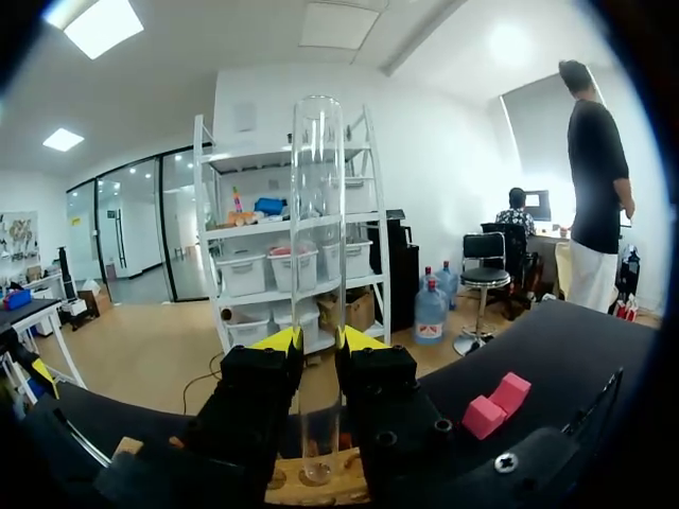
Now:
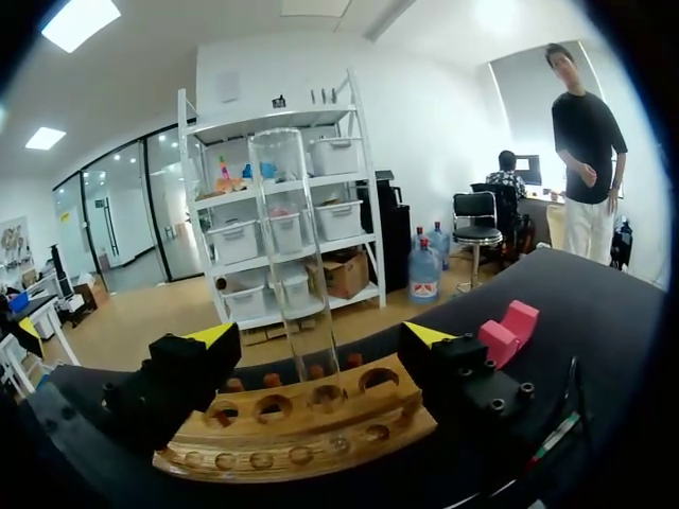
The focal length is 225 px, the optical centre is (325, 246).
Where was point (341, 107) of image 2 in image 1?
[355, 145]
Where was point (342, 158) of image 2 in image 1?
[354, 197]
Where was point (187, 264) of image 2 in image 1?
[193, 286]
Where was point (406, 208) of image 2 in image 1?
[416, 248]
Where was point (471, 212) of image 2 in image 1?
[480, 253]
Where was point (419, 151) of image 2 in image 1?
[431, 189]
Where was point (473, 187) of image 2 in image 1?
[483, 226]
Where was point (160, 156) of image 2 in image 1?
[175, 175]
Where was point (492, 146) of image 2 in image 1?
[503, 182]
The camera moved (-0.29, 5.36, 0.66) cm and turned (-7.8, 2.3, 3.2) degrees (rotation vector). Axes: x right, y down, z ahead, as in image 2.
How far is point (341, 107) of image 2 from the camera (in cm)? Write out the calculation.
Same point in image 1: (355, 145)
Lens distortion: too large to triangulate
Depth by eye ≈ 126.1 cm
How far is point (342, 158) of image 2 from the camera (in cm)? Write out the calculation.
Same point in image 1: (354, 197)
Lens distortion: small
Without the rotation = (354, 197) rotated by (7.8, -2.3, -3.2) degrees = (342, 163)
Shift in y = 163 - 158 = 5 px, too small to triangulate
Depth by eye ≈ 131.1 cm
